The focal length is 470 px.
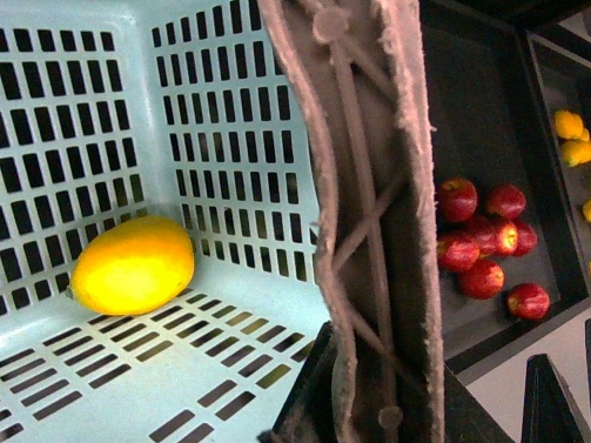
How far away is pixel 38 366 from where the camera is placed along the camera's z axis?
27.6 centimetres

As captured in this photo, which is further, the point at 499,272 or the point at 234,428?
the point at 499,272

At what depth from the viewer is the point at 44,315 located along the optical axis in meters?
0.304

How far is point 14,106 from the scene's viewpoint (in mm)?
279

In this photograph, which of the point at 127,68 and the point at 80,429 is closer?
the point at 80,429

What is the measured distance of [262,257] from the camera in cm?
31.5

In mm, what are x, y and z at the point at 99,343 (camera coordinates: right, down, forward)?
(-121, 75, 292)

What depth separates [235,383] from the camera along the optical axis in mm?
255

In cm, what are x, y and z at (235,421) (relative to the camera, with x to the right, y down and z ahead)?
(-3.0, 9.9, 23.1)

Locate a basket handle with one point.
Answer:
[349, 182]

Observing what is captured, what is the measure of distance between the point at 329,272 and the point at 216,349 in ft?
0.762

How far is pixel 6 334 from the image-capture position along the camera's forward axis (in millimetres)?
289

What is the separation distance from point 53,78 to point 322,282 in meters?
0.288

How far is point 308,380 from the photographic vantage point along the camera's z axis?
0.265 feet

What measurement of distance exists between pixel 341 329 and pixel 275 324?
0.238m

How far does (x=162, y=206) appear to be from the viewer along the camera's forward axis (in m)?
0.351

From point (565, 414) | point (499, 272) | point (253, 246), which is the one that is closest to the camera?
point (565, 414)

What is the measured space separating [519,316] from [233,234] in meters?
0.727
